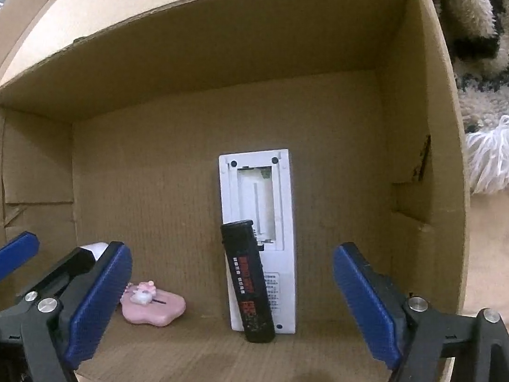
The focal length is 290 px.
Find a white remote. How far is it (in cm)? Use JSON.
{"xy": [258, 215], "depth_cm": 17.5}
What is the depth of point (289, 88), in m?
0.188
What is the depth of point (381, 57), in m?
0.149
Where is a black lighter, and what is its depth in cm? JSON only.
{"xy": [248, 285], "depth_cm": 15.9}
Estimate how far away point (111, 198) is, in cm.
22.9
